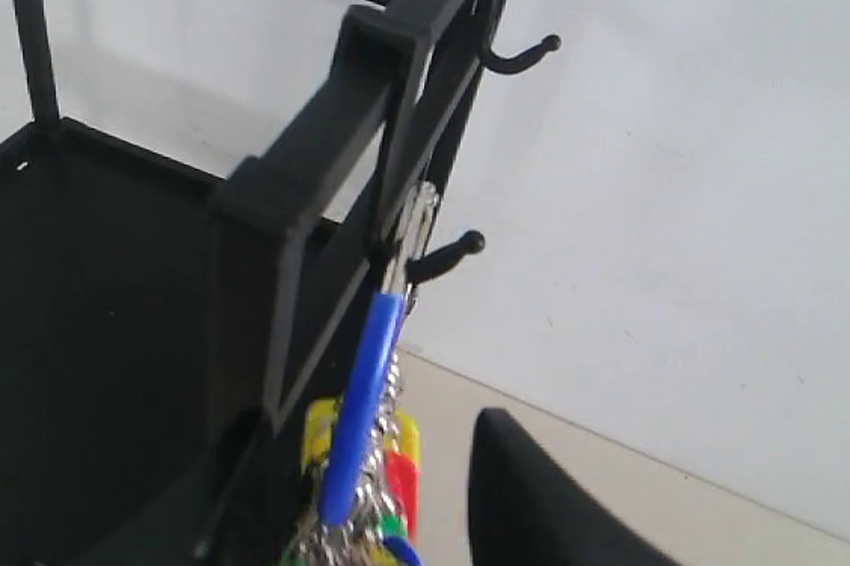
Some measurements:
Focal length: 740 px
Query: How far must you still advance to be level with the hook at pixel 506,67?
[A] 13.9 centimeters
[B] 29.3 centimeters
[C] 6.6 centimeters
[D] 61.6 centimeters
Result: [A] 13.9 centimeters
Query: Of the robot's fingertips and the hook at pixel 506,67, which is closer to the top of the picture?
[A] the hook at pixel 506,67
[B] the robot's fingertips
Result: [A] the hook at pixel 506,67
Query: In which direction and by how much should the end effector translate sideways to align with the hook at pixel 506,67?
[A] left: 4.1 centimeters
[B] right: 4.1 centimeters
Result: [B] right: 4.1 centimeters
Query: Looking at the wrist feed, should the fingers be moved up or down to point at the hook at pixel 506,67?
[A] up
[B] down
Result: [A] up
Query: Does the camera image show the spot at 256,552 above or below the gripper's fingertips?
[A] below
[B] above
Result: [A] below
